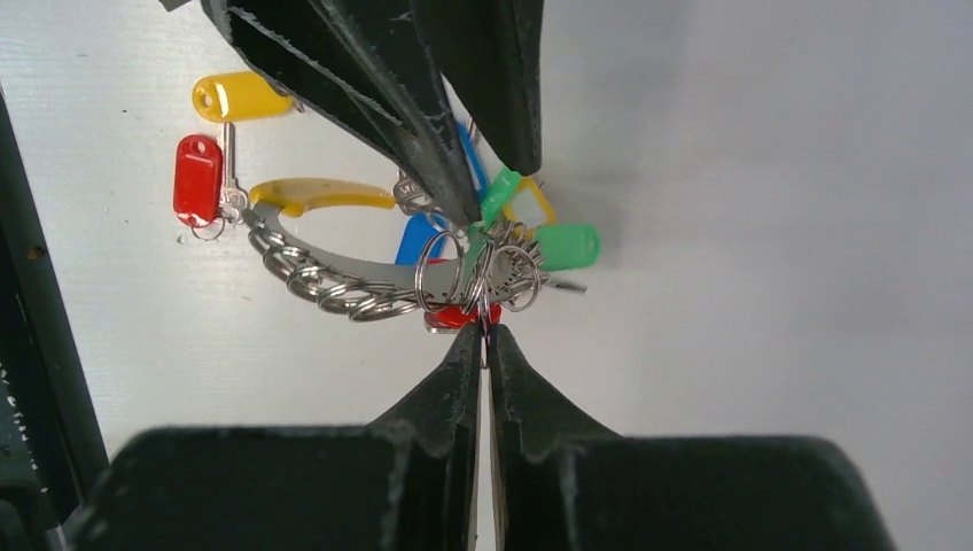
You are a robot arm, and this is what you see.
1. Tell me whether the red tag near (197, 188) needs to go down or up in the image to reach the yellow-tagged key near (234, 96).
up
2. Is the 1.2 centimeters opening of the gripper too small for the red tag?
yes
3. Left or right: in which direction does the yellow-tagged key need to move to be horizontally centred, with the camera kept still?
right
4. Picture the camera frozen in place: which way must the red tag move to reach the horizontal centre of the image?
right
